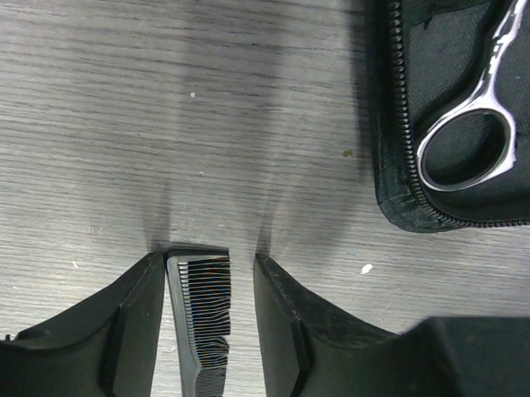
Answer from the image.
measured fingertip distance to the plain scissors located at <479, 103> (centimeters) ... 9.9
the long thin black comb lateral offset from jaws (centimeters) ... 0.3 left
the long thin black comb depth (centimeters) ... 14.8
